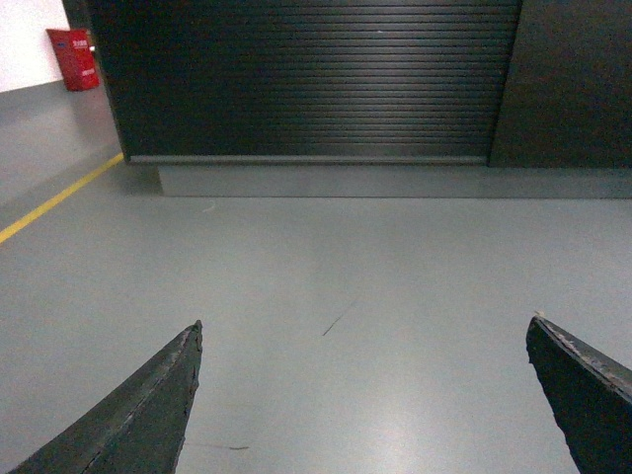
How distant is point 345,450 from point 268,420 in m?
0.154

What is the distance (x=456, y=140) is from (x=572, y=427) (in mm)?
1466

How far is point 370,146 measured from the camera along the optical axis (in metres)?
1.459

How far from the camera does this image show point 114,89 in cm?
141.1

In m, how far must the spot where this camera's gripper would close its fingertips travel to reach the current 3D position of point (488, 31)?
1.436

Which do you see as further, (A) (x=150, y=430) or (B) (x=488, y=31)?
(B) (x=488, y=31)

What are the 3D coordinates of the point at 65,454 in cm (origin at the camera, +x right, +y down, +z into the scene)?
(-4.1, 3.3, 6.2)

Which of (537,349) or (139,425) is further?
(537,349)

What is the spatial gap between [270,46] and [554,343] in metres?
1.419

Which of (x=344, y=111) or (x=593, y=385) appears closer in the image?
(x=593, y=385)

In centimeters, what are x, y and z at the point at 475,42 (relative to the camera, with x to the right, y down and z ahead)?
(47.9, -65.0, 127.0)

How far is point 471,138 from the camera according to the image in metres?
1.417

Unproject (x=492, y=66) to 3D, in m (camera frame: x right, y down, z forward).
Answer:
(0.545, -0.586, 1.297)

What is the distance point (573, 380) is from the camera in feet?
0.264

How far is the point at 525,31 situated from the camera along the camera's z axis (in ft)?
4.002

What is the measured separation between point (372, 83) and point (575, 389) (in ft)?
4.600

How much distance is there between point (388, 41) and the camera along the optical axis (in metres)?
1.285

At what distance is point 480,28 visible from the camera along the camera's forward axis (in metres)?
1.248

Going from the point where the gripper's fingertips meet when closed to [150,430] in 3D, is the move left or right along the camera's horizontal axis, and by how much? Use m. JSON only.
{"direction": "left", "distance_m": 0.042}

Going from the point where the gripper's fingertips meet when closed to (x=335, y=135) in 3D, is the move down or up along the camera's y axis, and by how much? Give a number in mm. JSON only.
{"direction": "up", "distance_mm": 422}

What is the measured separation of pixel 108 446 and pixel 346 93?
142.8cm

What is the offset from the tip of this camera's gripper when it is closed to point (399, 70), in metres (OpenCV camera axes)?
(0.236, -0.608, 1.225)

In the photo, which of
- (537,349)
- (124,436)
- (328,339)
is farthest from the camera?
(328,339)

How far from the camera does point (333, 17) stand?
1.255 metres

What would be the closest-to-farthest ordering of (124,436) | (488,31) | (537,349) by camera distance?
(124,436)
(537,349)
(488,31)

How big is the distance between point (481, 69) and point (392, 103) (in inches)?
11.96

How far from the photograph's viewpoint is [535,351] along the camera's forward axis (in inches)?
3.71
